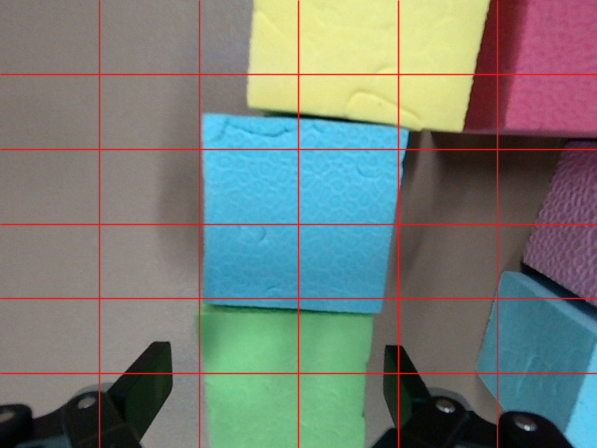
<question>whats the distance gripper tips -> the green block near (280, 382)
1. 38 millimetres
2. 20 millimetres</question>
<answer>1</answer>
